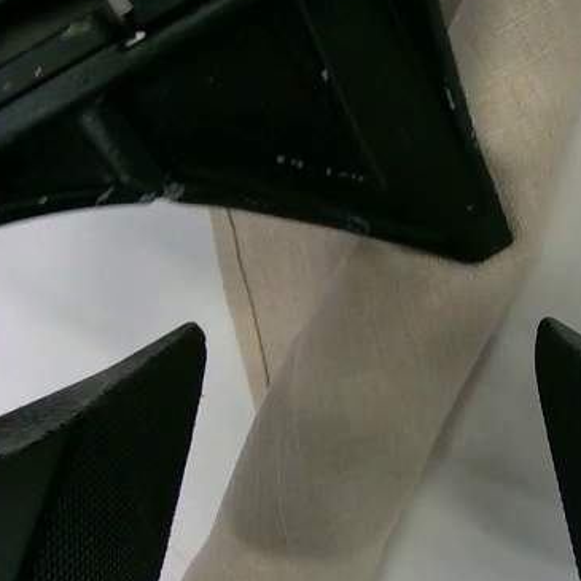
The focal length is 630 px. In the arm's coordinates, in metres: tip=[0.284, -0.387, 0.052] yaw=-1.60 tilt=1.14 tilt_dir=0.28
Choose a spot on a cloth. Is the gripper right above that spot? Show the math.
Cloth: at (365, 335)
Where the gripper would land: (382, 336)
Error right in the image ≈ -0.005 m
Error up in the image ≈ 0.001 m
Image right, in the arm's axes = (cos(yaw), sin(yaw)) = (cos(-1.60), sin(-1.60)) = (-0.029, -1.000)
Image up, in the arm's axes = (-sin(yaw), cos(yaw)) = (1.000, -0.029)
Move = error right × image right + error up × image up = -0.005 × (-0.029, -1.000) + 0.001 × (1.000, -0.029) = (0.001, 0.005) m
New position = tip + move = (0.284, -0.387) + (0.001, 0.005) = (0.285, -0.382) m
Distance to move = √(0.001² + 0.005²) = 0.005 m
Lined up (within 0.02 m)? 0.005 < 0.02, so yes
